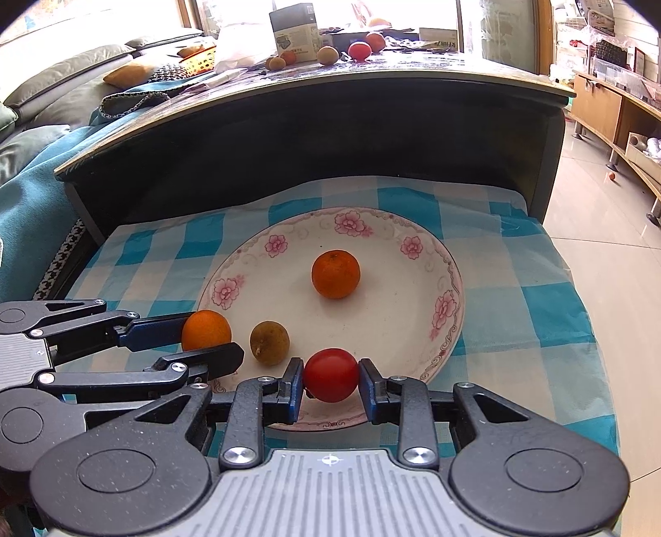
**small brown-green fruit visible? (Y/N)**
Y

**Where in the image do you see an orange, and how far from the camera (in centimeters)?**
(336, 273), 21.3 cm

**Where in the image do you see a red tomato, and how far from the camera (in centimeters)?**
(330, 374), 13.2 cm

